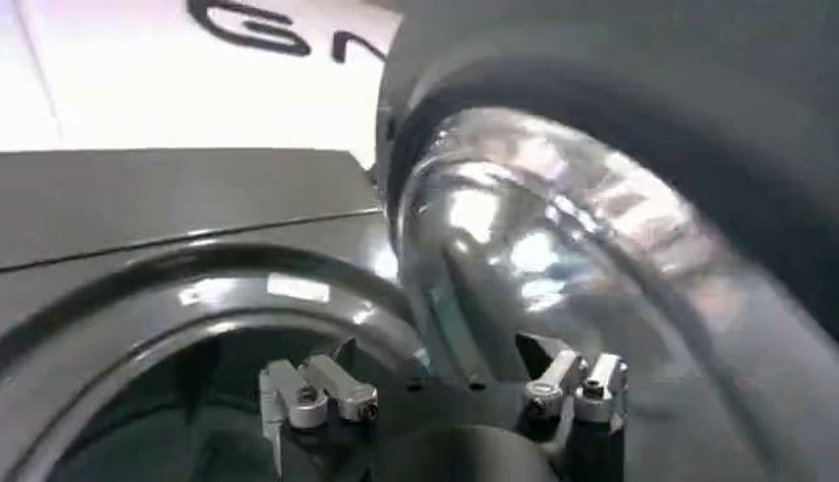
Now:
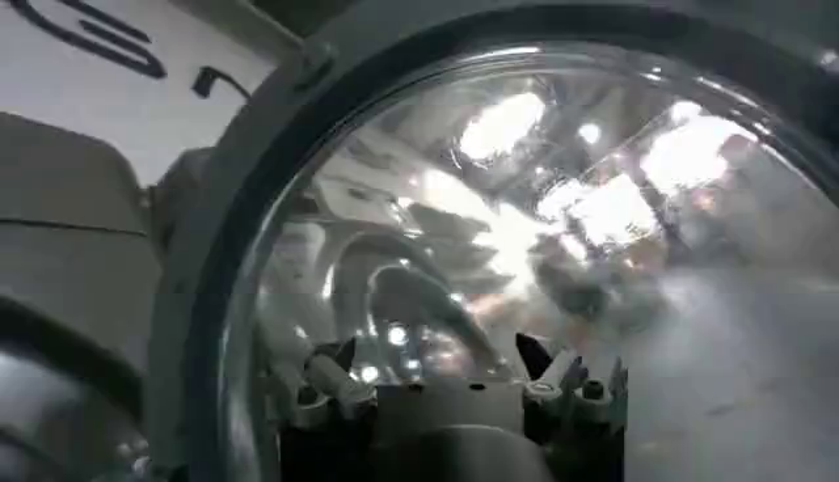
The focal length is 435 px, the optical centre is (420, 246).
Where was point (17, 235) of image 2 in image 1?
[330, 227]
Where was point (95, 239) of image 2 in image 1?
[361, 222]
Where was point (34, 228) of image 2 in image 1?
[335, 221]
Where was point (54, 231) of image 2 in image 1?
[343, 221]
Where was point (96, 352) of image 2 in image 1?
[385, 292]
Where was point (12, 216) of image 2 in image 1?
[325, 216]
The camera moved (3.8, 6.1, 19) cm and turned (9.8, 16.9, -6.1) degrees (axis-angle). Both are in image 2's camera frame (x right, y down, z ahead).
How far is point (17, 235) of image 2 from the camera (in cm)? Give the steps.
In image 1: (330, 227)
Lens distortion: small
With the camera's turn undone = (330, 227) rotated by (-9.8, -16.9, 6.1) degrees = (181, 286)
Shift in x = 181 − 17 = 164 px
Pixels from centre = 181 − 420 = -239 px
Depth = (focal length × move right − pixels from centre × move ahead) ÷ shift = (435 × 3.8 − (-239) × 19) ÷ 164 = (1653 − (-4541)) ÷ 164 = 6194 ÷ 164 = 37.8 cm
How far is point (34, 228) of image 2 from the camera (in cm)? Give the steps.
In image 1: (335, 221)
Lens distortion: small
With the camera's turn undone = (335, 221) rotated by (-9.8, -16.9, 6.1) degrees = (188, 280)
Shift in x = 188 − 34 = 154 px
Pixels from centre = 188 − 420 = -232 px
Depth = (focal length × move right − pixels from centre × move ahead) ÷ shift = (435 × 3.8 − (-232) × 19) ÷ 154 = (1653 − (-4408)) ÷ 154 = 6061 ÷ 154 = 39.4 cm
